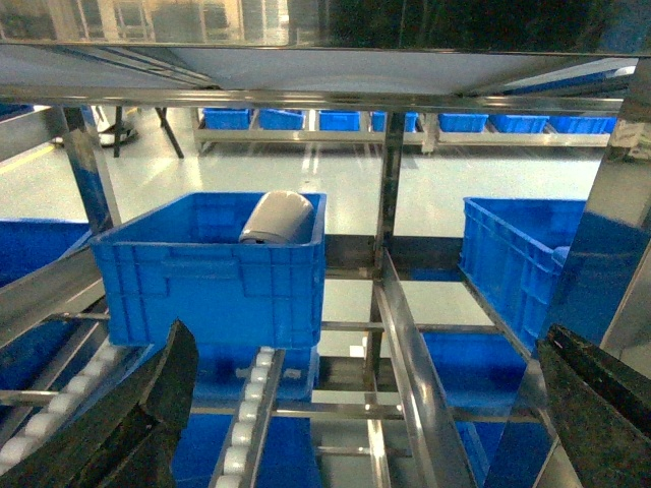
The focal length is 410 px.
Operator: Along the viewing direction, how far away is the roller rails at pixel (249, 418)?
Robot: The camera is 19.0 inches from the roller rails at pixel (249, 418).
Operator: What's the depth of the spot at (121, 419) in this frame?
Robot: Looks like 2.8 inches.
Operator: distance camera the spot at (94, 364)
Robot: Its depth is about 22.9 inches.
Operator: I want to know how far the roller rails at pixel (249, 418) is from the spot at (90, 118).
Robot: About 29.3 inches apart.
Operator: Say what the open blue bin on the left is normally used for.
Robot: Storing and carrying items
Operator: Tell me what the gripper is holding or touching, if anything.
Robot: The gripper isn't holding anything.
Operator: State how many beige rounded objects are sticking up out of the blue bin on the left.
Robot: One
